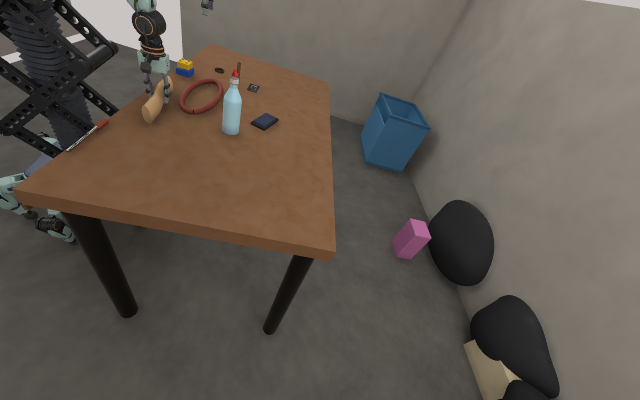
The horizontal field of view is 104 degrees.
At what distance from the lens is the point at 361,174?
2.512 m

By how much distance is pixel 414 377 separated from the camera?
4.299 feet

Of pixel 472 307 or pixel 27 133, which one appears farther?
pixel 472 307

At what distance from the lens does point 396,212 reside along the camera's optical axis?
2252 mm

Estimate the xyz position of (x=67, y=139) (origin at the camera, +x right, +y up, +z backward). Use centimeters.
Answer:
(-111.4, 26.7, -110.7)

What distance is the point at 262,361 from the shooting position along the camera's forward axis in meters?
1.155

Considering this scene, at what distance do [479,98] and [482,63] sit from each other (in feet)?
1.079

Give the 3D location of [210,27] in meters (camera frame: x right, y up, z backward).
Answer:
(-1.147, 1.807, -2.630)

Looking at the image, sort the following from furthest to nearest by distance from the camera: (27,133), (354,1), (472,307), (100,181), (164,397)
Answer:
1. (354,1)
2. (472,307)
3. (27,133)
4. (164,397)
5. (100,181)

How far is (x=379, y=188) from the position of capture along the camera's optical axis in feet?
7.993

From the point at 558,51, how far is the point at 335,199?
168.9 cm

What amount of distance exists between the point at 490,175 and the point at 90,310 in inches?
94.43

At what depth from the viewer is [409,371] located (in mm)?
1324

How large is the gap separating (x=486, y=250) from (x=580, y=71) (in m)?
1.111

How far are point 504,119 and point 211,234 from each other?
6.704 ft

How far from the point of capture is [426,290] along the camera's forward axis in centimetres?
173.7

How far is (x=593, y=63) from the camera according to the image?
1313 mm

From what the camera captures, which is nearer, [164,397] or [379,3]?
[164,397]

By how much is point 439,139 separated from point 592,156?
1.283 metres

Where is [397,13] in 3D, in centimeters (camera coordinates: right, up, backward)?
(78.3, 188.3, -253.5)

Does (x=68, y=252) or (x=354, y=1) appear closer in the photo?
(x=68, y=252)

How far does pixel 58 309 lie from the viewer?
1.062m

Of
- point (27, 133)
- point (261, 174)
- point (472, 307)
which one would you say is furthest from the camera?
point (472, 307)
